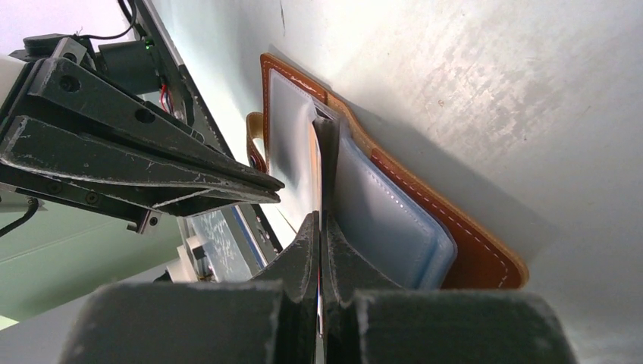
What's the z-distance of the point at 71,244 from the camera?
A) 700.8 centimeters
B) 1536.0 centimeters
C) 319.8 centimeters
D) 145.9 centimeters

D) 145.9 centimeters

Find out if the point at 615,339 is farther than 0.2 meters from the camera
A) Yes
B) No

B) No

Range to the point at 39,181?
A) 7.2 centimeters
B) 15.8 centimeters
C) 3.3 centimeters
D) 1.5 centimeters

B) 15.8 centimeters

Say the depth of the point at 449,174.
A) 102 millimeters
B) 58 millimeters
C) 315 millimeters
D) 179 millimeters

A) 102 millimeters

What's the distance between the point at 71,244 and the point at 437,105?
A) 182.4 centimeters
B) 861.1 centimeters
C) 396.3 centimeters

A) 182.4 centimeters

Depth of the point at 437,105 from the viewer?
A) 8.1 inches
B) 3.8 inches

B) 3.8 inches

